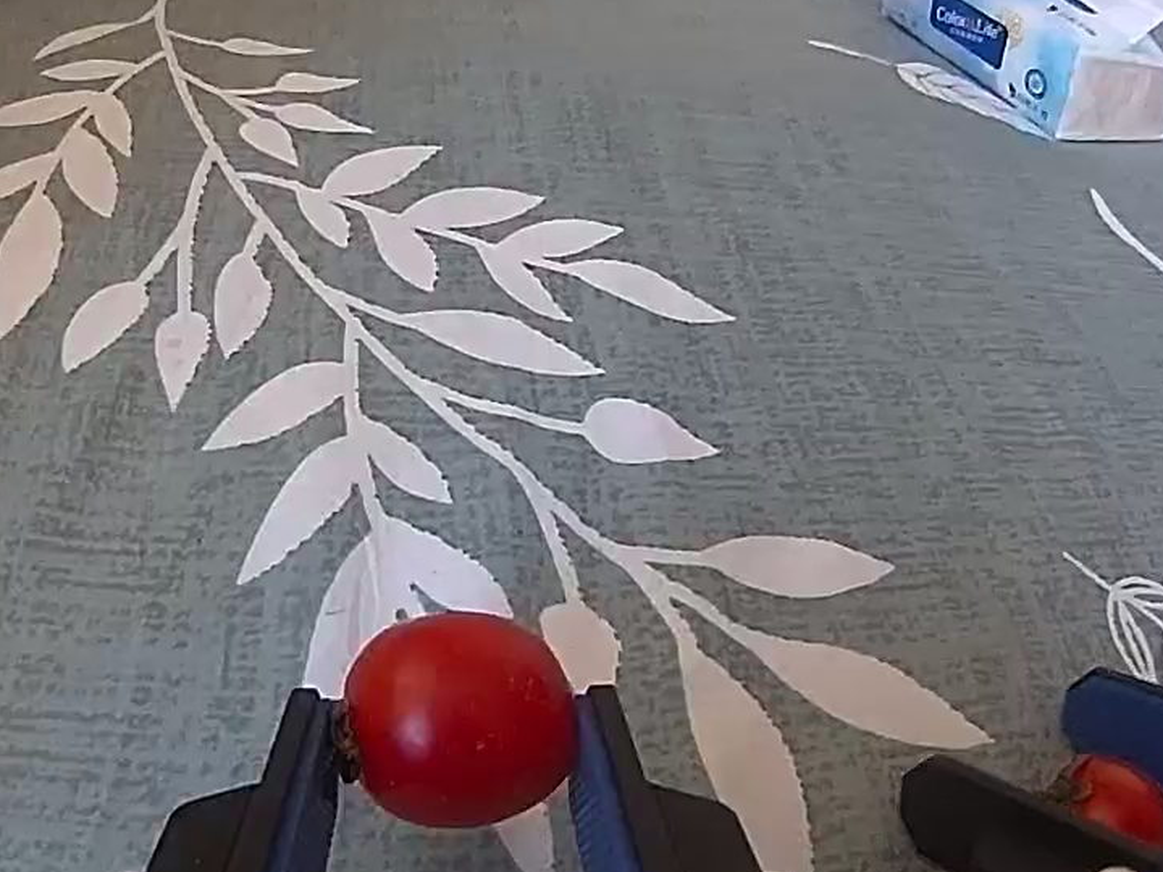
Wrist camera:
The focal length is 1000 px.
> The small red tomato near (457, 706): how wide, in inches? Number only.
1.0
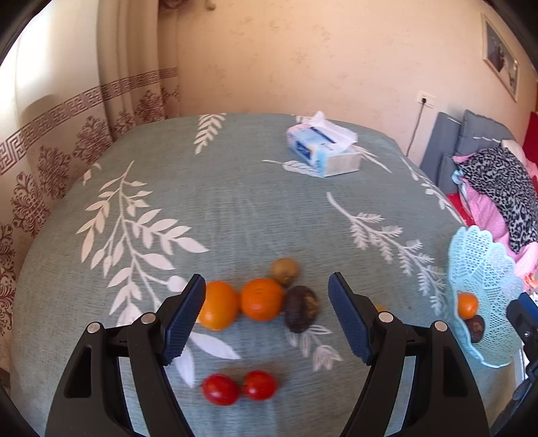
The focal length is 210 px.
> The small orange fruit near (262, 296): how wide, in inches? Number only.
1.4
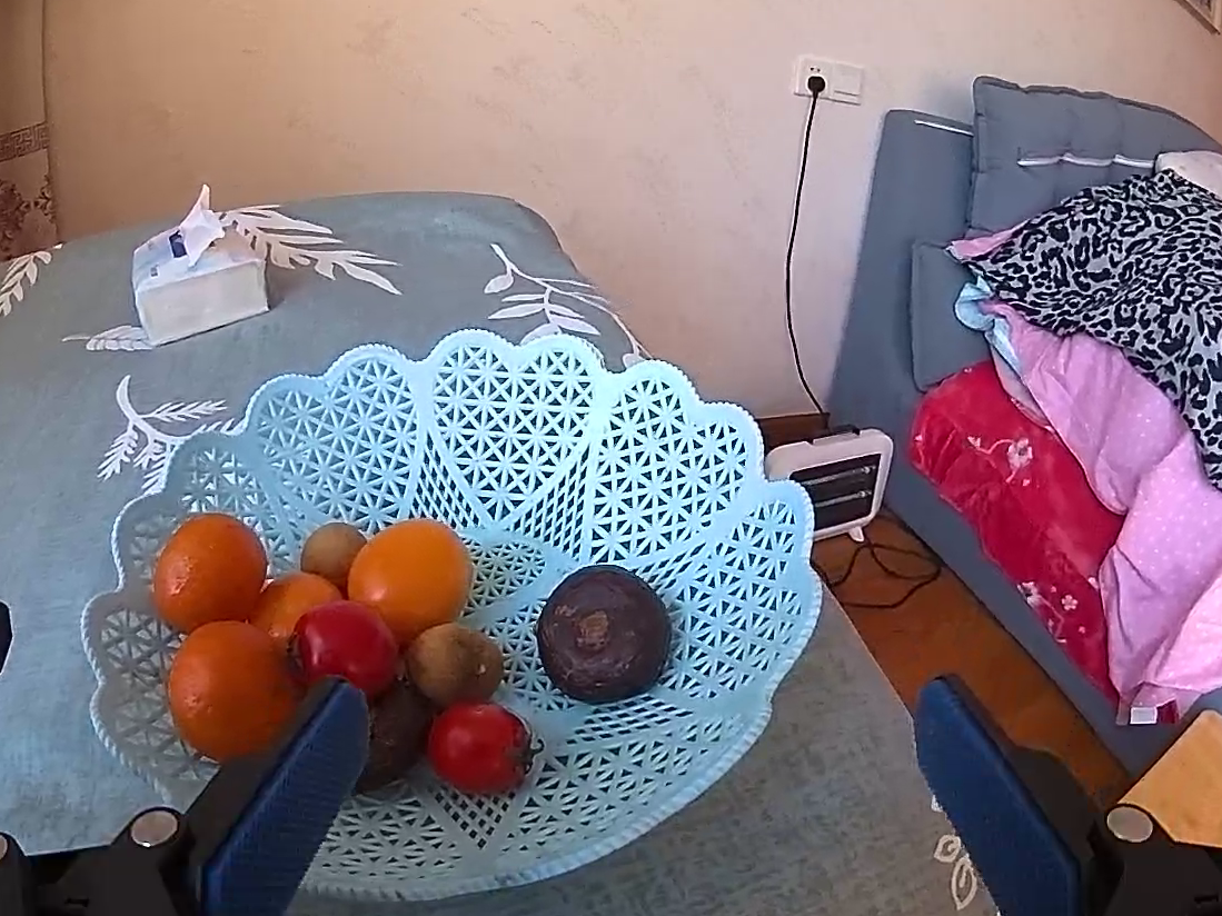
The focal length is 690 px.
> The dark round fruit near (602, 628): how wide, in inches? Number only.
1.5
